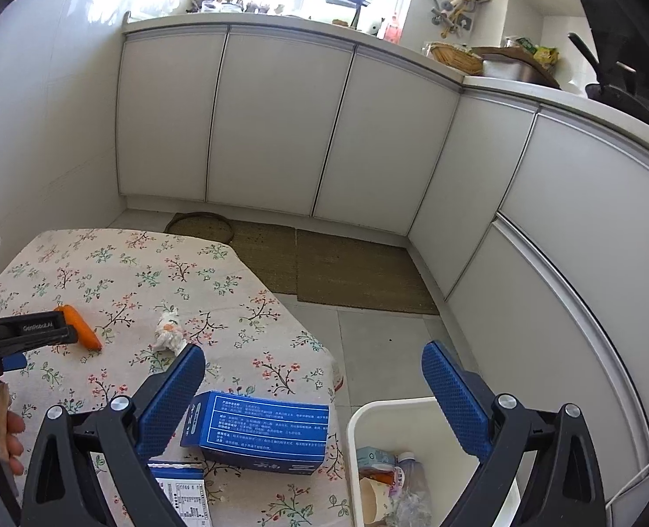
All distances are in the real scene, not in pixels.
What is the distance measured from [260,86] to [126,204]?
725mm

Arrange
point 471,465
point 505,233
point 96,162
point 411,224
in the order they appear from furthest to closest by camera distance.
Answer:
point 411,224
point 96,162
point 505,233
point 471,465

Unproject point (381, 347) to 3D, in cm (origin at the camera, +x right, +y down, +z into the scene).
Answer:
(15.3, 22.3, 69.2)

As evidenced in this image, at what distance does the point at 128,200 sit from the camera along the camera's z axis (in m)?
0.881

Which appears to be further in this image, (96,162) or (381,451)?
(96,162)

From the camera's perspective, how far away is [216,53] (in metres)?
0.603

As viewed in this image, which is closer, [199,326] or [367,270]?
[199,326]

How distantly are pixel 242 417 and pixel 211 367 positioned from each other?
0.302 ft

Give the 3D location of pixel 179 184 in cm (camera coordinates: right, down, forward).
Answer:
(-52.8, -29.5, 86.1)

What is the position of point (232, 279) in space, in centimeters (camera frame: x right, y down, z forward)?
(-13.8, 2.3, 39.0)

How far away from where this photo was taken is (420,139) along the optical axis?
33.13 inches

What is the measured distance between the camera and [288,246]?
958mm

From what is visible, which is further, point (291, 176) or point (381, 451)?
point (291, 176)

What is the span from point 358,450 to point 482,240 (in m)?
0.598

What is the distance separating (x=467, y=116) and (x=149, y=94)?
1071mm

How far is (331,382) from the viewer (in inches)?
12.05

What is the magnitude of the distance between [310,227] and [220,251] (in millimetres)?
643

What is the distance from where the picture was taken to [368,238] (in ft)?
3.611

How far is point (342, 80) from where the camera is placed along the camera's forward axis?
71.0 centimetres

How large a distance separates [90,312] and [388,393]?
2.027ft

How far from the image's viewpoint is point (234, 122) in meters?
0.759

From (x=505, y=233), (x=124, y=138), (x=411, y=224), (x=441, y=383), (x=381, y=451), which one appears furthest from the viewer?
(x=411, y=224)

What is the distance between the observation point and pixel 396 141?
0.845 metres
